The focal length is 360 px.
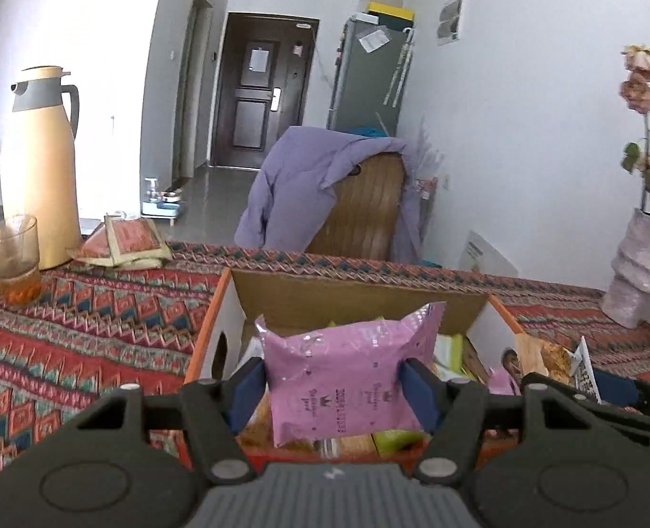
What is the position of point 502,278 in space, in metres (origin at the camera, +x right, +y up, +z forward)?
(0.365, -0.027, 0.668)

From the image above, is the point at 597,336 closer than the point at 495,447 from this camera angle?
No

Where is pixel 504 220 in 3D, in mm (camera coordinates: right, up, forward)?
(722, 183, 1301)

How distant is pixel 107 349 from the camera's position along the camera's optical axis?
1.065ft

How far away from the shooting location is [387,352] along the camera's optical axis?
14.4 cm

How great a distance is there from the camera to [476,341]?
16.64 inches

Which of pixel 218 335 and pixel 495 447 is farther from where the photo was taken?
pixel 218 335

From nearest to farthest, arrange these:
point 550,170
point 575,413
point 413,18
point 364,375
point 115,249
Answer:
point 575,413, point 364,375, point 115,249, point 550,170, point 413,18

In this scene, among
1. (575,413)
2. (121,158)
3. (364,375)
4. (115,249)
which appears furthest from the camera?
(121,158)

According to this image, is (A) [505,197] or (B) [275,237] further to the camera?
(A) [505,197]

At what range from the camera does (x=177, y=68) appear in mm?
2706

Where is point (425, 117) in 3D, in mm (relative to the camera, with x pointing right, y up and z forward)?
(684, 1013, 2243)

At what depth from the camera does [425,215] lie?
6.796ft

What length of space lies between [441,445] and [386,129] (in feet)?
10.153

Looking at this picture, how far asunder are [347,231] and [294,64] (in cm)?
384.2

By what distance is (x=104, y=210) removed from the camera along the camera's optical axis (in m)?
2.450

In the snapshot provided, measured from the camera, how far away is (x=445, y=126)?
1915mm

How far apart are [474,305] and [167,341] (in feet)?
1.232

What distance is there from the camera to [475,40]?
1.516m

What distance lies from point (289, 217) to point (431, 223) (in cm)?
115.6

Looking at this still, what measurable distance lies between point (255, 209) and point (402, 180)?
0.497 m

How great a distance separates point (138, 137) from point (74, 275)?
7.551 feet

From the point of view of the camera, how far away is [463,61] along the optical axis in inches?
65.58
